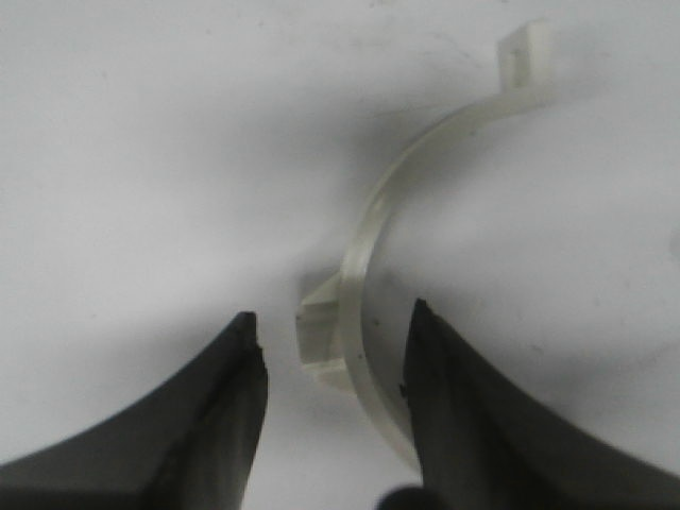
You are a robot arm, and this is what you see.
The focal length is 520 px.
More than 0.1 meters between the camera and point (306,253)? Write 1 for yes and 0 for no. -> 1
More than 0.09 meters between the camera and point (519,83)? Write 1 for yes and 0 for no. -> 1
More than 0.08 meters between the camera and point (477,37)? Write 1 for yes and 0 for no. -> 1
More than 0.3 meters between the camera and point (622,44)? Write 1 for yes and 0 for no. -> 0
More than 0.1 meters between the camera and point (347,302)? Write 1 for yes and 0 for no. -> 1
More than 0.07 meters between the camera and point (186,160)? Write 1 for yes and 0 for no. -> 1
